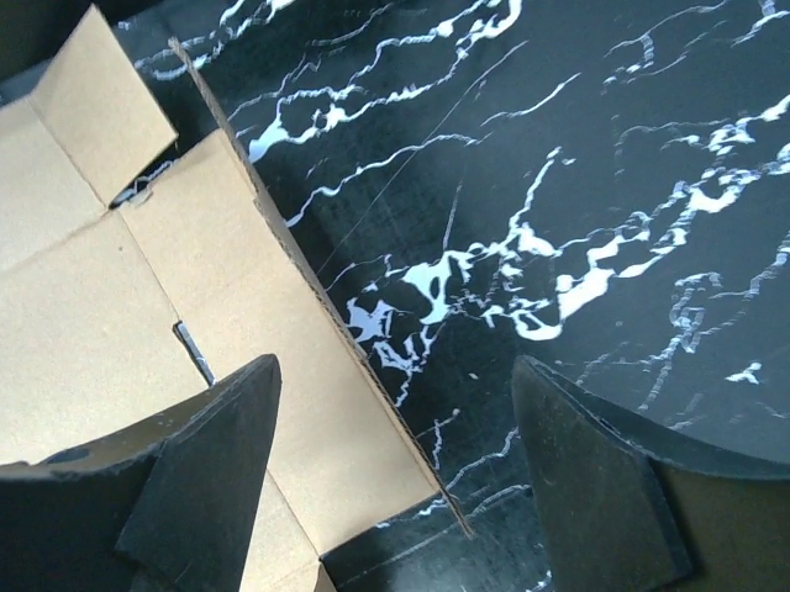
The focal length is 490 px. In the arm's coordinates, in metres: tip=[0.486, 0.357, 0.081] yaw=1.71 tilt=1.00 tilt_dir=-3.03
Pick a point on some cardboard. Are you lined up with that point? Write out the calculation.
Cardboard: at (100, 280)
Where the gripper would land if it went straight down: (390, 364)
Error right in the picture: about -0.131 m
Error up in the picture: about 0.039 m
Picture right, in the arm's axes = (cos(yaw), sin(yaw)) = (cos(1.71), sin(1.71)) = (-0.139, 0.990)
Picture up, in the arm's axes = (-sin(yaw), cos(yaw)) = (-0.990, -0.139)
Move = error right * picture right + error up * picture up = -0.131 * (-0.139, 0.990) + 0.039 * (-0.990, -0.139) = (-0.020, -0.135) m
New position = tip + move = (0.486, 0.357) + (-0.020, -0.135) = (0.466, 0.222) m
Length of the move = sqrt((-0.020)^2 + (-0.135)^2) = 0.136 m
Lined up (within 0.02 m)? 0.136 >= 0.02, so no
